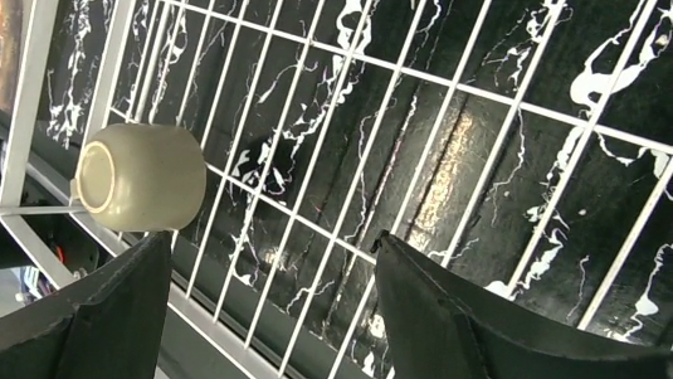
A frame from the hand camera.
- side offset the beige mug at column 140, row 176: left: 7 centimetres
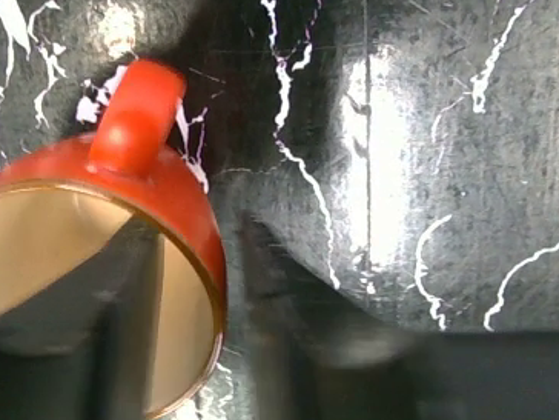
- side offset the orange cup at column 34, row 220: left: 4 centimetres
